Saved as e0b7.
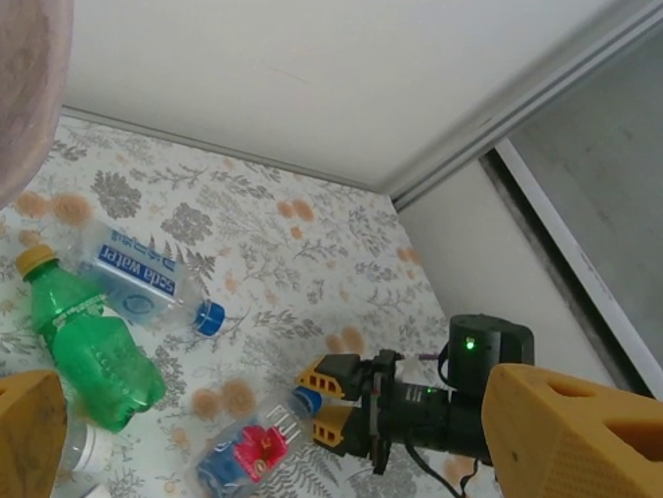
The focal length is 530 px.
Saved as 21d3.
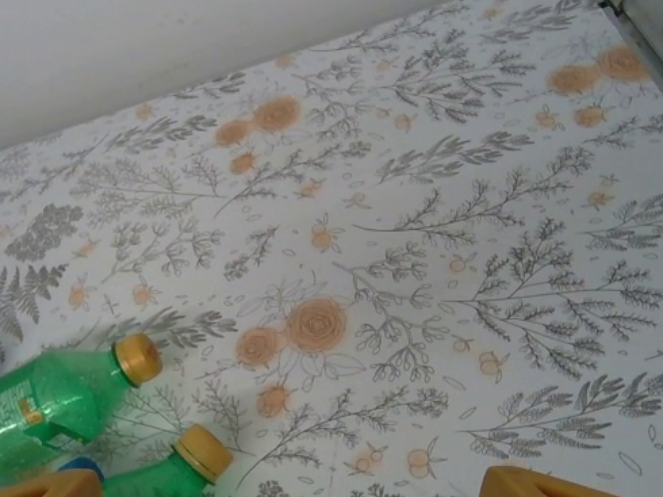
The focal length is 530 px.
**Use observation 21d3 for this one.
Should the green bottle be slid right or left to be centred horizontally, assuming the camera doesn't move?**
Right

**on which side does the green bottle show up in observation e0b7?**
Left

